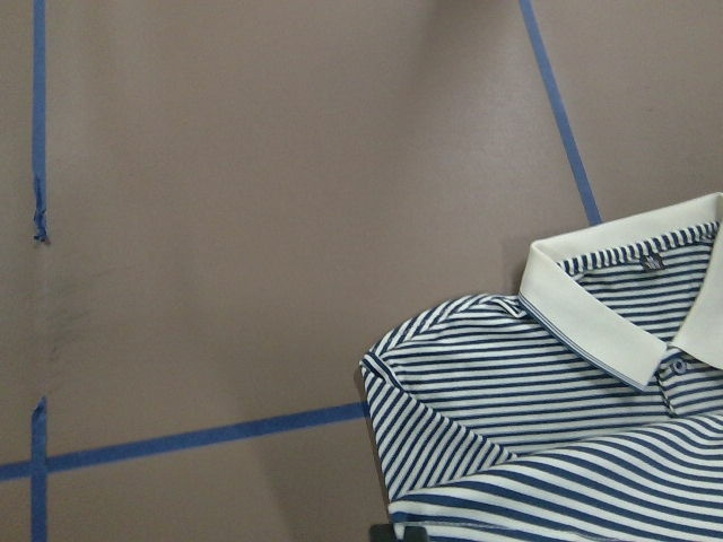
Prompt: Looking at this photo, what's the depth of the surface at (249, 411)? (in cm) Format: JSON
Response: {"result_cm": 34.4}

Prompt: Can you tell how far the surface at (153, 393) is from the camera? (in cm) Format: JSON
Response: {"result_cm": 34.6}

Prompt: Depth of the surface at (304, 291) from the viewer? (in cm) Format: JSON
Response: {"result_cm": 36.7}

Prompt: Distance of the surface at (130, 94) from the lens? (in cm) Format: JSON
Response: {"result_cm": 40.6}

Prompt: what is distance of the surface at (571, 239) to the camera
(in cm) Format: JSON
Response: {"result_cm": 37.7}

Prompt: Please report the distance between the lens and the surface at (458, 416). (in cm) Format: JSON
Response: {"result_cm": 34.5}

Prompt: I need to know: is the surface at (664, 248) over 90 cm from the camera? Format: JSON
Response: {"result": false}

